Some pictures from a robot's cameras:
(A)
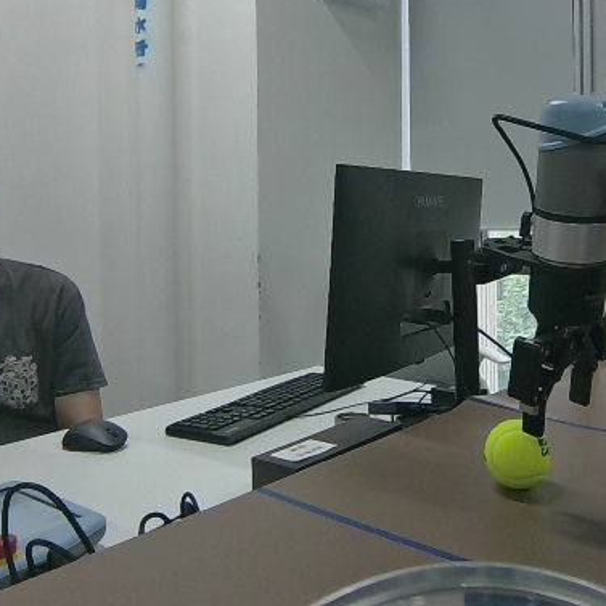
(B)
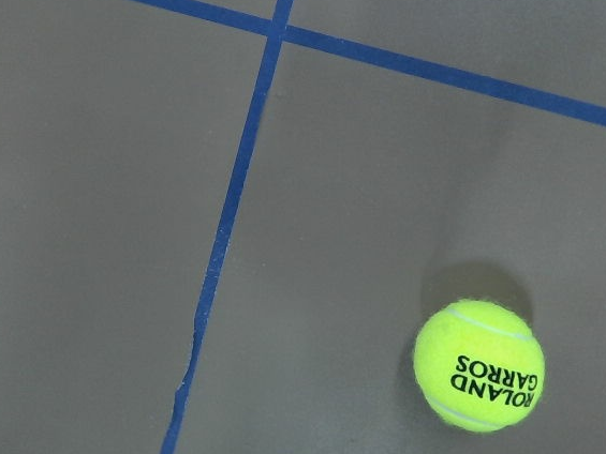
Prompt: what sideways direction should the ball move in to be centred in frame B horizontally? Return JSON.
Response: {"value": "left"}

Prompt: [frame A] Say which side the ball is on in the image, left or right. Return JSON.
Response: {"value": "right"}

